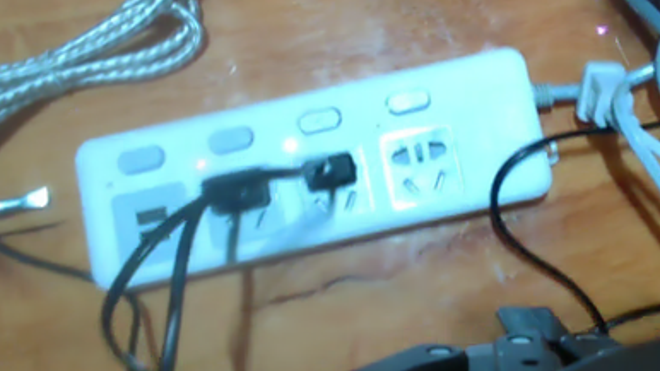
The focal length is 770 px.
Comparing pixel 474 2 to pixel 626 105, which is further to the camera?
pixel 474 2

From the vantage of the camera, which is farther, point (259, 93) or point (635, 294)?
point (259, 93)

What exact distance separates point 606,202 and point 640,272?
3.7 centimetres

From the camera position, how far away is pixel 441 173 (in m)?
0.350

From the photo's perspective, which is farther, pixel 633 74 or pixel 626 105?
pixel 633 74

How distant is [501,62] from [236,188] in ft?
0.437

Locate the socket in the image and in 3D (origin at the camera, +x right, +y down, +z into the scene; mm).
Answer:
(296, 187), at (-15, 1, 357)

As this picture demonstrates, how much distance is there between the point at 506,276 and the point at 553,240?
1.12 inches

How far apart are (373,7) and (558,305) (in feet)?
0.571

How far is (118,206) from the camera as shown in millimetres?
366

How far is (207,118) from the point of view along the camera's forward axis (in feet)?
1.196

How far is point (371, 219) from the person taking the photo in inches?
13.89

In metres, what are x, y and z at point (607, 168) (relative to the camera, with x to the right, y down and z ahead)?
(0.136, -0.008, 0.370)

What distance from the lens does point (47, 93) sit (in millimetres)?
398

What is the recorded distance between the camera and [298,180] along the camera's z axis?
1.170 feet

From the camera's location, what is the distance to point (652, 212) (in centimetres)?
36.6

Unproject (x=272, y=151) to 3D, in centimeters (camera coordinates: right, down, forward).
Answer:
(-2.6, -1.6, 35.9)

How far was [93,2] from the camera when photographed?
0.409 meters
